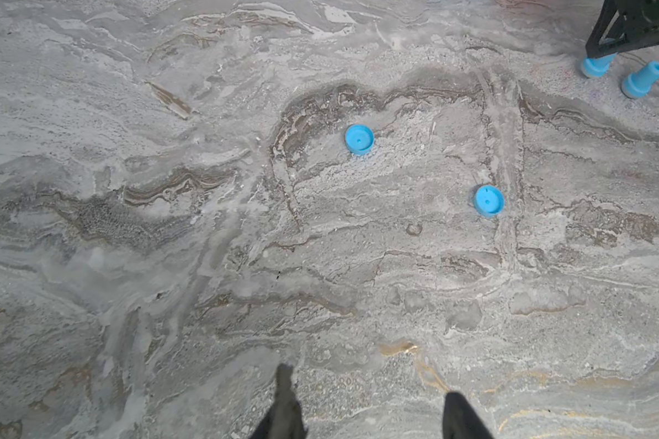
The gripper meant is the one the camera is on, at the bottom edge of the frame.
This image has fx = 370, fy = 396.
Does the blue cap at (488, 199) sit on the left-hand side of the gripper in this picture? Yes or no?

no

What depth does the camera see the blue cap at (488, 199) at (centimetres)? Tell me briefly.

Roughly 33.6cm from the viewpoint.

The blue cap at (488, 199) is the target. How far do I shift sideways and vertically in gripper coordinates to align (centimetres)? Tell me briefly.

It's 10.5cm to the right and 6.0cm down.

